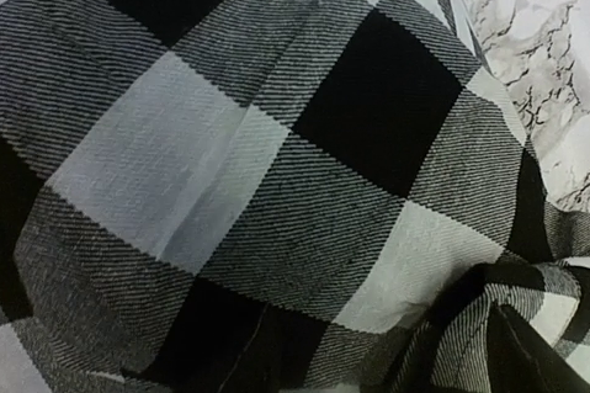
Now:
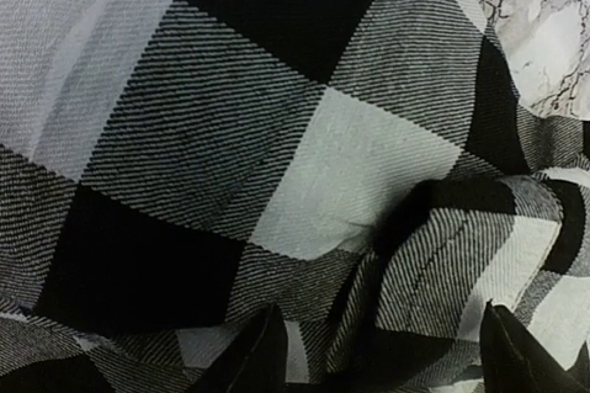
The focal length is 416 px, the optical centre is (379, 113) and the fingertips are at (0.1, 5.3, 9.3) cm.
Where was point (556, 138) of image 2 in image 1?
[575, 231]
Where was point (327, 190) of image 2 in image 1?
[403, 282]
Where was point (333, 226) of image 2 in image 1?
[404, 308]
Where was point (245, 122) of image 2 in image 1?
[339, 230]
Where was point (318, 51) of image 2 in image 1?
[398, 170]
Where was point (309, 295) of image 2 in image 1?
[372, 365]
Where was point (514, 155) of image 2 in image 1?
[542, 251]
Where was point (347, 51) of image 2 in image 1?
[422, 169]
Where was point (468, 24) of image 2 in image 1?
[512, 139]
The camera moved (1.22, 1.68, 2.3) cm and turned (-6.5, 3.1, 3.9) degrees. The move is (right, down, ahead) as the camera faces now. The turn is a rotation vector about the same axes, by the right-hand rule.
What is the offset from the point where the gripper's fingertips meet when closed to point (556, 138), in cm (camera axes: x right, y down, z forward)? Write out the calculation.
In image 1: (575, 231)
Lens distortion: too large to triangulate
Depth ≈ 13.9 cm
Right of the camera ≈ 6.3 cm
Down from the camera ≈ 0.9 cm
From the fingertips = (right, down, depth) - fingertips = (6.3, 0.9, 13.9) - (0.1, 5.3, 9.3) = (6.2, -4.4, 4.6) cm
Would closing now pinch that exact spot? no
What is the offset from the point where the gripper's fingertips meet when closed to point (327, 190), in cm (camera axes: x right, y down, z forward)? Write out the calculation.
In image 1: (403, 282)
Lens distortion: small
Without the rotation = (403, 282) rotated by (6.5, -3.1, -3.9) degrees = (389, 228)
Shift in x = 389 - 327 = 62 px
Pixels from centre = 389 - 379 = 10 px
Depth = (focal length · move right - pixels from centre · move ahead) / shift = (416 · 1.22 - 10 · 2.3) / 62 = (507.52 - 23) / 62 = 484.52 / 62 = 7.8 cm
Right of the camera = (x - centre x) · depth / focal length = (327 - 379) · 7.8 / 416 = -1.0 cm
Down from the camera = (y - centre y) · depth / focal length = (190 - 113) · 7.8 / 416 = 1.4 cm
From the fingertips = (right, down, depth) - fingertips = (-1.0, 1.4, 7.8) - (0.1, 5.3, 9.3) = (-1.1, -3.9, -1.5) cm
Would closing now pinch that exact spot? no
